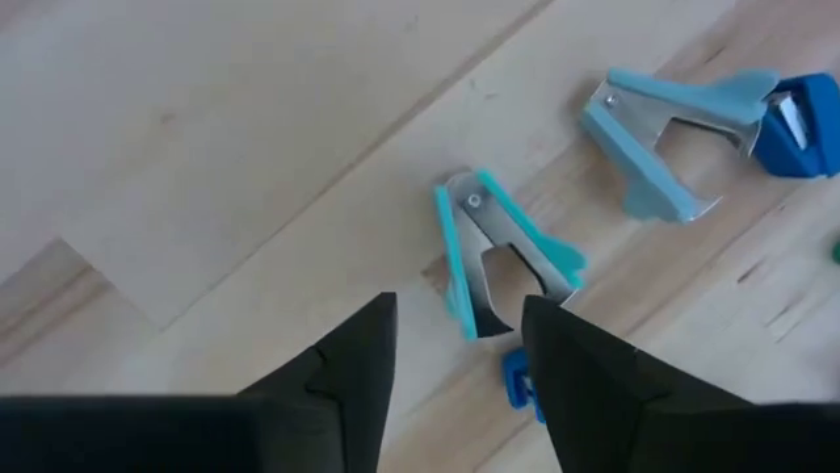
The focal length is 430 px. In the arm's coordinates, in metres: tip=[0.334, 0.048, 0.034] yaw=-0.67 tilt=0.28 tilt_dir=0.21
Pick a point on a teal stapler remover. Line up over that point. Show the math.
Teal stapler remover: pixel (499, 256)
Spot straight below the gripper: (426, 271)
Gap right in the image ≈ 0.028 m
Gap up in the image ≈ 0.004 m
Image right, in the arm's axes = (cos(yaw), sin(yaw)) = (cos(-0.67), sin(-0.67)) = (0.784, -0.621)
Image up, in the arm's axes = (-sin(yaw), cos(yaw)) = (0.621, 0.784)
Move = gap right × image right + gap up × image up = 0.028 × (0.784, -0.621) + 0.004 × (0.621, 0.784) = (0.024, -0.014) m
Target = tip + move = (0.334, 0.048) + (0.024, -0.014) = (0.358, 0.034) m
Distance to move = √(0.024² + (-0.014)²) = 0.028 m
Lined up before moving (within 0.02 m)? 0.028 ≥ 0.02, so no
